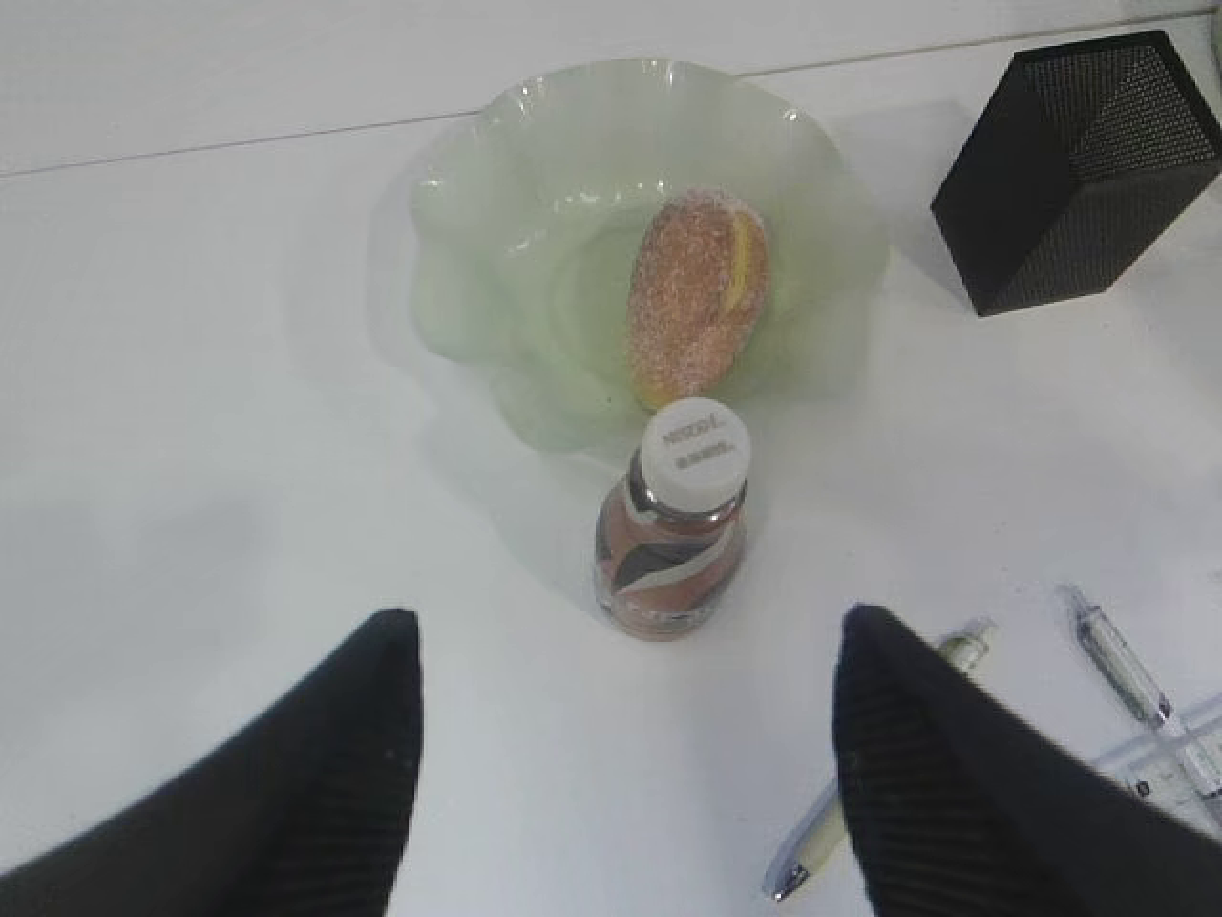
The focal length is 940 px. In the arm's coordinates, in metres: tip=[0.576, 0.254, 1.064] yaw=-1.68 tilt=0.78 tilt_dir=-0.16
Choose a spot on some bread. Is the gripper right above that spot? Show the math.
Bread: pixel (697, 295)
Where the gripper would land: (579, 785)
Error right in the image ≈ 0.045 m
Error up in the image ≈ 0.197 m
Image right, in the arm's axes = (cos(yaw), sin(yaw)) = (cos(-1.68), sin(-1.68)) = (-0.109, -0.994)
Image up, in the arm's axes = (-sin(yaw), cos(yaw)) = (0.994, -0.109)
Move = error right · image right + error up · image up = 0.045 · (-0.109, -0.994) + 0.197 · (0.994, -0.109) = (0.191, -0.066) m
Goal = tip + move = (0.576, 0.254) + (0.191, -0.066) = (0.767, 0.188) m
Distance to move = √(0.191² + (-0.066)²) = 0.202 m
Lined up (within 0.02 m)? 0.202 ≥ 0.02, so no
